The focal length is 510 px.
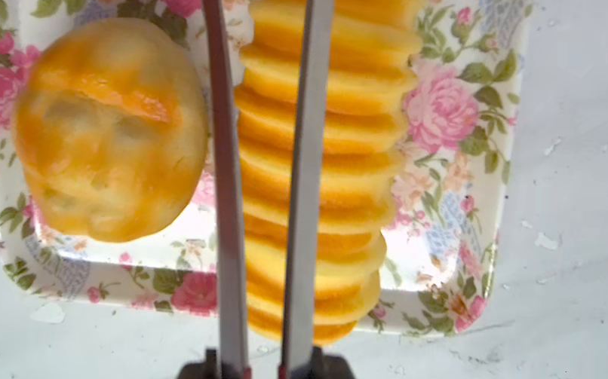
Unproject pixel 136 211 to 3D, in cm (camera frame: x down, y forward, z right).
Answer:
(0.6, 18.1, -6.1)

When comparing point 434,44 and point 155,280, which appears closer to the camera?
point 434,44

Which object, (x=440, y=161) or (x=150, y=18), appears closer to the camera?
(x=150, y=18)

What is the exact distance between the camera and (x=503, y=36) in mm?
194

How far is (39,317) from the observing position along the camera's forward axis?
25.7cm

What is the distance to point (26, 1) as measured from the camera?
0.20m

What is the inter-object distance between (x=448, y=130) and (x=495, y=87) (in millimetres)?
25

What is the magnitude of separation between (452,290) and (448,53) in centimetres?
9.7

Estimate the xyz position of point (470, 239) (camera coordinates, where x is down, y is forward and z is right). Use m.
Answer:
(0.017, 0.227, 0.069)

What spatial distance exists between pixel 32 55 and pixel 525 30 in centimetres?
20.0

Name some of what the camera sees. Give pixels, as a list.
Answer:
- long ribbed loaf (336, 142)

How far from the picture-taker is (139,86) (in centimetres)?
17.1

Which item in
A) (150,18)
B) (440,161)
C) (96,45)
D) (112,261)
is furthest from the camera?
(112,261)

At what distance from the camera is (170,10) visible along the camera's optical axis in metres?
0.20

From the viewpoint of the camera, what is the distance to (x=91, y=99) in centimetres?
17.0

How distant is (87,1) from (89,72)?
4.8cm

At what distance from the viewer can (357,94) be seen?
0.17 metres

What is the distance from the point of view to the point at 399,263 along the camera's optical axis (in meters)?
0.24
